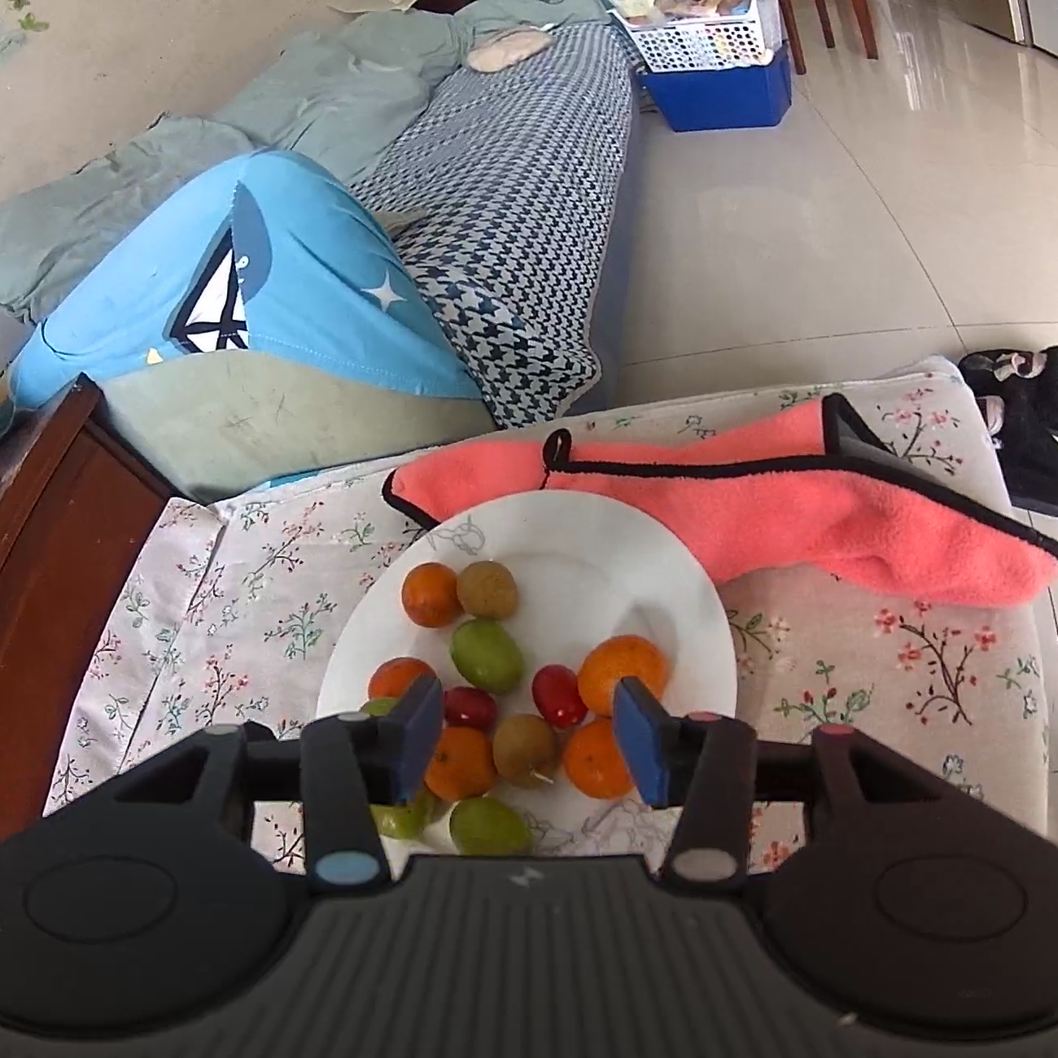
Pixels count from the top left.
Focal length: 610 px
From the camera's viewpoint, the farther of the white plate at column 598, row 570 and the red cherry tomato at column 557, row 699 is the white plate.
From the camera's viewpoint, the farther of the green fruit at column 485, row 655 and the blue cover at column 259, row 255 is the blue cover.
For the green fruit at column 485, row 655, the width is 3.5 cm.
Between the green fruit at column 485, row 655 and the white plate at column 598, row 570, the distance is 6.2 cm.
